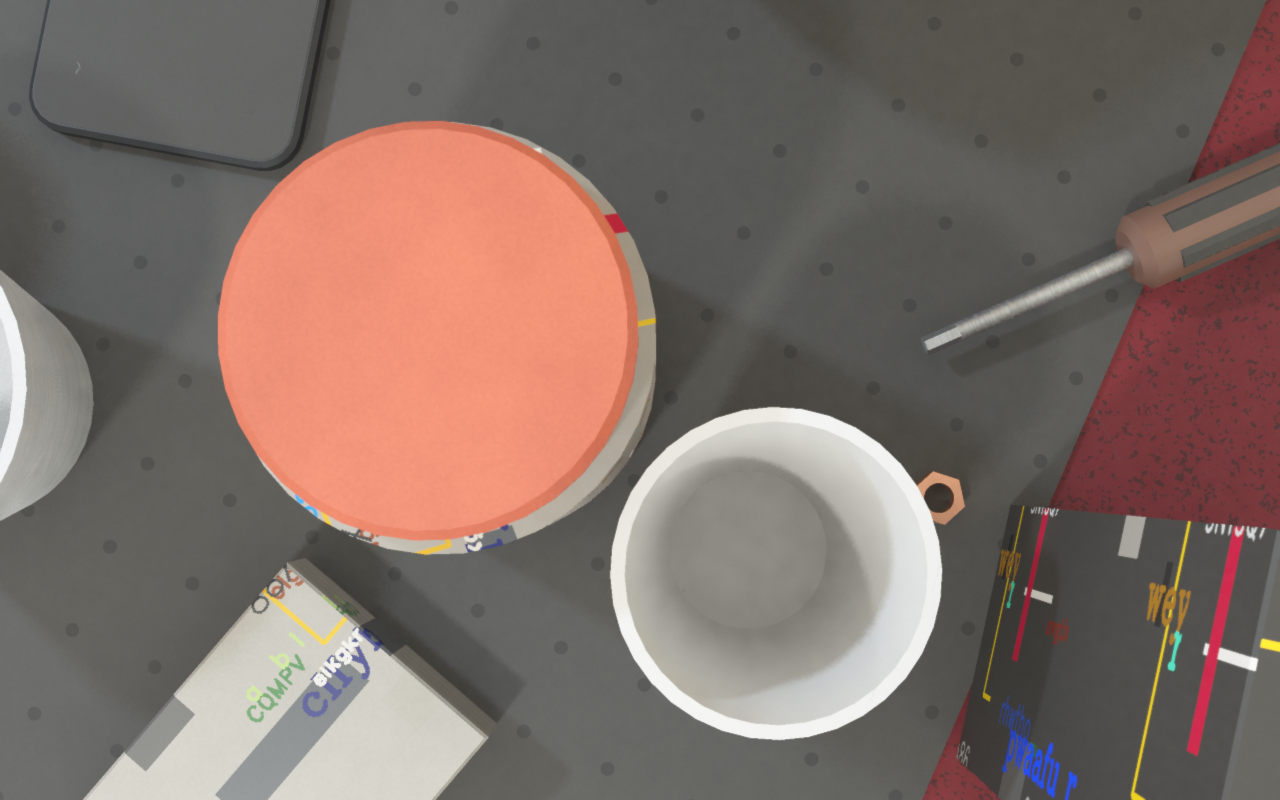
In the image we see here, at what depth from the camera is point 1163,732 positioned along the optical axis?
11.69 inches

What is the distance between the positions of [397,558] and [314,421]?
0.148m

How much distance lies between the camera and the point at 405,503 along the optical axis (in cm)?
32.1

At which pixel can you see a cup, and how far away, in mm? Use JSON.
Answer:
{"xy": [776, 573], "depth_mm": 459}

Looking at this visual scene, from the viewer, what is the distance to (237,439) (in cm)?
46.6

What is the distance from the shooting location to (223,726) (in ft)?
1.434

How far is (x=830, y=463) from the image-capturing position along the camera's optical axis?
1.293 feet

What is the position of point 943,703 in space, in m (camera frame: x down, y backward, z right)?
(0.084, -0.461, 0.084)

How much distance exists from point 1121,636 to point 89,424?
28.3cm

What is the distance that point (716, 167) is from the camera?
46.8cm

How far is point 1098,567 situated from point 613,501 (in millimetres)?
148

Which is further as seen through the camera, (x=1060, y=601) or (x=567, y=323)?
(x=1060, y=601)

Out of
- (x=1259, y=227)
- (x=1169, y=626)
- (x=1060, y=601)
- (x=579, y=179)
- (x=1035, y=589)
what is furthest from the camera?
(x=1259, y=227)

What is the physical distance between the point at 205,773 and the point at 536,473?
6.70 inches

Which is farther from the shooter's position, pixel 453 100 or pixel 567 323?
pixel 453 100

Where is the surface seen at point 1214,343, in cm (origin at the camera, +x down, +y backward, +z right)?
(-1.6, -46.7, 16.0)

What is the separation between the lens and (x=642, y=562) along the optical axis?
0.390 m

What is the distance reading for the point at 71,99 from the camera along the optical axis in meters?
0.462
